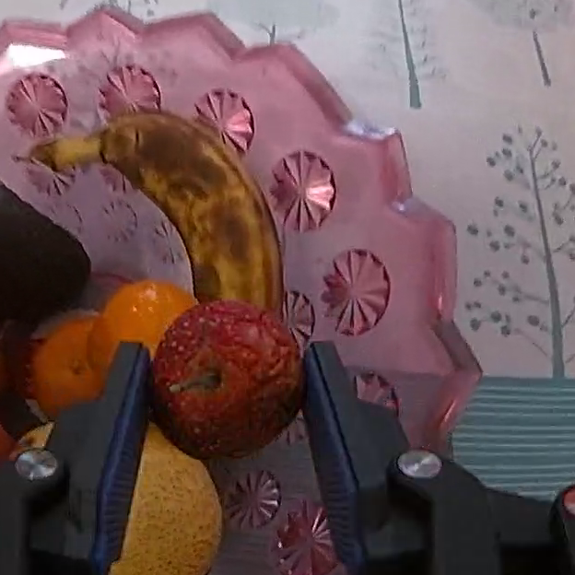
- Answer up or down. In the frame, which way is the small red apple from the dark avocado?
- Down
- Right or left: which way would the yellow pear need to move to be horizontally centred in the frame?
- Right
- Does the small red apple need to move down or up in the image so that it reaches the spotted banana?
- Up
